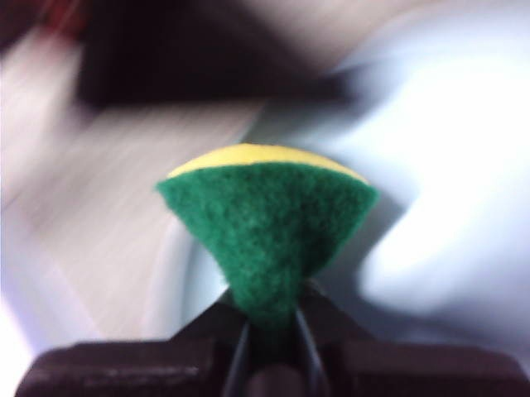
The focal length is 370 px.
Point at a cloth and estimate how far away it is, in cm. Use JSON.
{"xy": [270, 224], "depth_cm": 9.2}
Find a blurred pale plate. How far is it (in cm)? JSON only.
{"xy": [447, 165], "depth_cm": 16.8}
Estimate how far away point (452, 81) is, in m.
0.175
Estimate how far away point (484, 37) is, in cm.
17.4
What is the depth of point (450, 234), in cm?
16.4
